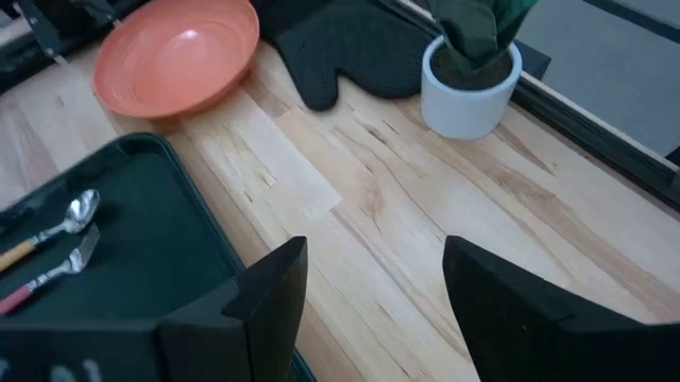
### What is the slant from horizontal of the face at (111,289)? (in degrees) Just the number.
1

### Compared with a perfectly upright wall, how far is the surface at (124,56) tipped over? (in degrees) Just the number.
58

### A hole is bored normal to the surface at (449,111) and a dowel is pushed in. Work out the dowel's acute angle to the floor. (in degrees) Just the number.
0

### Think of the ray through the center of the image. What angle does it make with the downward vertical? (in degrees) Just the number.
27

